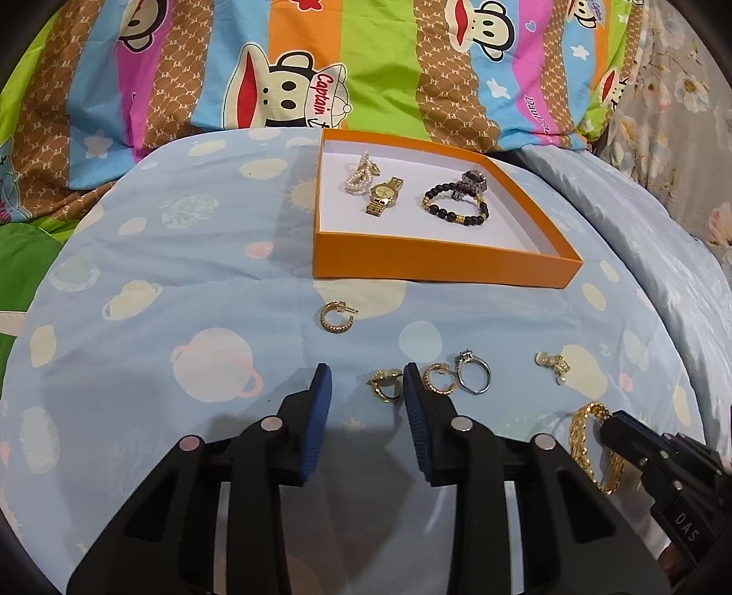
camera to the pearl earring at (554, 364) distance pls The camera is separated from the pearl earring at (554, 364) by 6 in.
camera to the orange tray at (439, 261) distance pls The camera is separated from the orange tray at (439, 261) by 6 in.
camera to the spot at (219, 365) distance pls The camera is separated from the spot at (219, 365) by 5 in.
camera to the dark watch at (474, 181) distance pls The camera is separated from the dark watch at (474, 181) by 11 in.
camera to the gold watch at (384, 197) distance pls The camera is separated from the gold watch at (384, 197) by 9 in.
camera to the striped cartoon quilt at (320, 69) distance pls The camera is separated from the striped cartoon quilt at (320, 69) by 14 in.
